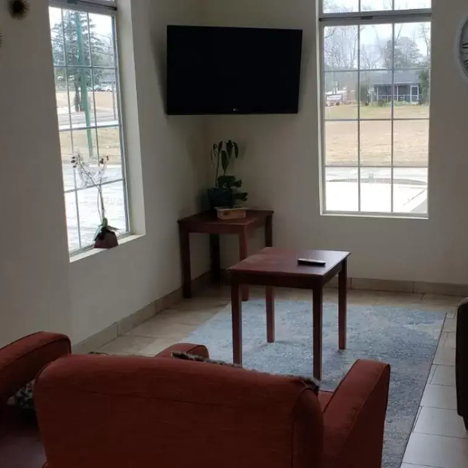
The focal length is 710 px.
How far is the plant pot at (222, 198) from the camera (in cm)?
521.9
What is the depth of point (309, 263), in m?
3.734
